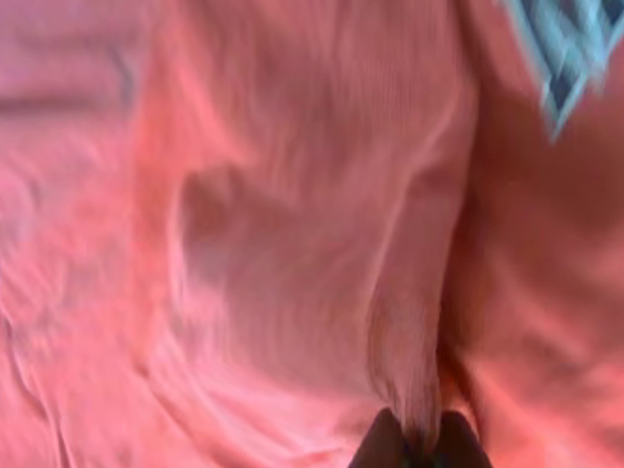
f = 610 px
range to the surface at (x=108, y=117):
0.211 m
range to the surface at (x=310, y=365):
0.169 m
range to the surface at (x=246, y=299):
0.179 m
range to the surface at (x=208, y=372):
0.190 m
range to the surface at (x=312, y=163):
0.164 m
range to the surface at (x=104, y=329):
0.223 m
